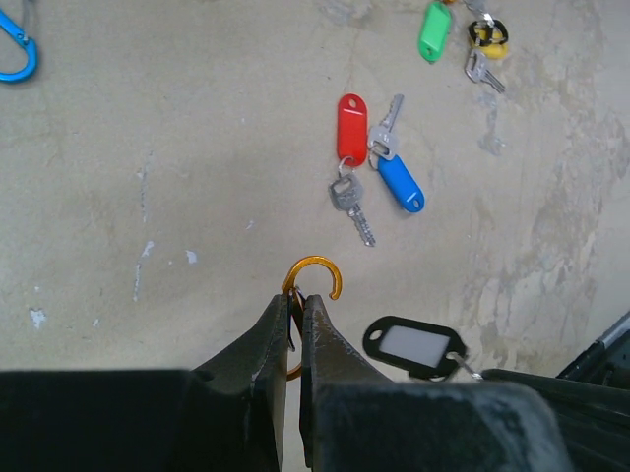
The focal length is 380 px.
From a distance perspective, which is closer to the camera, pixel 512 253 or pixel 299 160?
pixel 299 160

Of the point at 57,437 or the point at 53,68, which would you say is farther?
the point at 53,68

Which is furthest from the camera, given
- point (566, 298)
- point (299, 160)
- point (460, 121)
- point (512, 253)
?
point (566, 298)

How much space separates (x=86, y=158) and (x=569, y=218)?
0.437 meters

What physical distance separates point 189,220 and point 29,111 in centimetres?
8.3

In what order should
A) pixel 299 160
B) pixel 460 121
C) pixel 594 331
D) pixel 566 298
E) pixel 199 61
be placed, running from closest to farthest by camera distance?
pixel 199 61 < pixel 299 160 < pixel 460 121 < pixel 566 298 < pixel 594 331

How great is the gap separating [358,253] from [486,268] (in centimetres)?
13.8

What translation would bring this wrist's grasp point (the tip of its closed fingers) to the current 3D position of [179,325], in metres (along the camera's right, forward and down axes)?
(-0.065, 0.051, 0.020)

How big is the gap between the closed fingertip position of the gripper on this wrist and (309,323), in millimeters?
39

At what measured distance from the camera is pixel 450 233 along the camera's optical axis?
0.306 m

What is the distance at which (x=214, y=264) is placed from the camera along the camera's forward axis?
20.9 centimetres

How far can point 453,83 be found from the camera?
309 mm

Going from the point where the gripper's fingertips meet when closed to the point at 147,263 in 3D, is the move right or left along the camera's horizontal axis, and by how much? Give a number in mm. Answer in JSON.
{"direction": "left", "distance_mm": 78}

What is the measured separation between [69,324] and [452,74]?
312mm

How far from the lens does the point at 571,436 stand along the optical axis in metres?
0.104

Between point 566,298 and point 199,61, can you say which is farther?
point 566,298

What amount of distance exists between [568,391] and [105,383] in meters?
0.122

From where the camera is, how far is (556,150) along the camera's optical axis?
0.390 meters

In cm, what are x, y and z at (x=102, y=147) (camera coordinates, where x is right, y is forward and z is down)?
(-10.4, 18.1, -4.4)

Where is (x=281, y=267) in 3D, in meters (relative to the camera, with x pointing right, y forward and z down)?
(-0.023, 0.229, 0.017)

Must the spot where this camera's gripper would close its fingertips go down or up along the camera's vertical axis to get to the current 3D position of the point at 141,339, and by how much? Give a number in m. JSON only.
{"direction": "down", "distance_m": 0.025}

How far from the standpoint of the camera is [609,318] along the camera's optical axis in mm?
450

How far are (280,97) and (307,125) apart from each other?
0.92 inches

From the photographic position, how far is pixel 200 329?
8.06 inches

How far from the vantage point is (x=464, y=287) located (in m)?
0.315

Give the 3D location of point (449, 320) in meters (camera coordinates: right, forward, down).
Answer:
(0.104, 0.306, 0.065)

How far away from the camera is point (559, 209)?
39.2 cm
